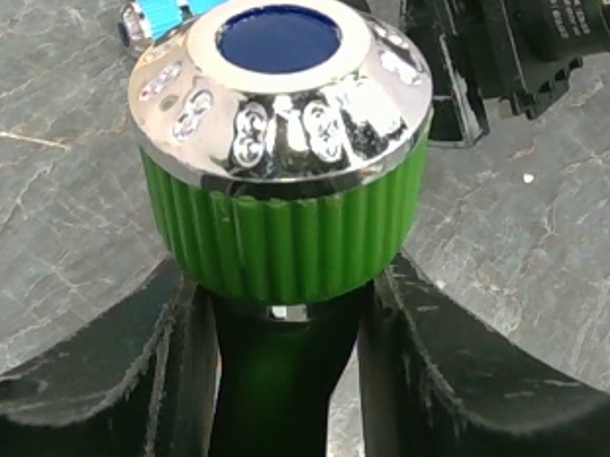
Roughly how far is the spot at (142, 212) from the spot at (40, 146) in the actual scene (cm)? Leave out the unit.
6.6
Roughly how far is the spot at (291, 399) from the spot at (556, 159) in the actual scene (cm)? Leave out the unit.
41.1
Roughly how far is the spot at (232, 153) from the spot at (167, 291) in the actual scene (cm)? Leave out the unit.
3.0
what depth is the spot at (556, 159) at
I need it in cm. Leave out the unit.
48.9
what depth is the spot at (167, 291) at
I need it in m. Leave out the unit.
0.108
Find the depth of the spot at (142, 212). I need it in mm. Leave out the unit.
409
